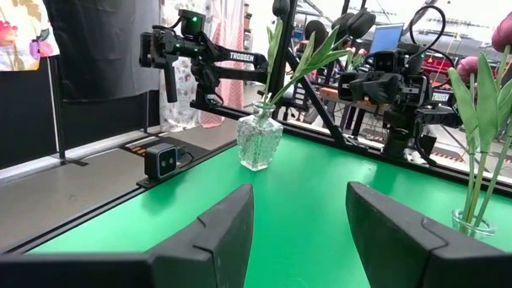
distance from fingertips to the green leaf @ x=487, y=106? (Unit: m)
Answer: 0.310 meters
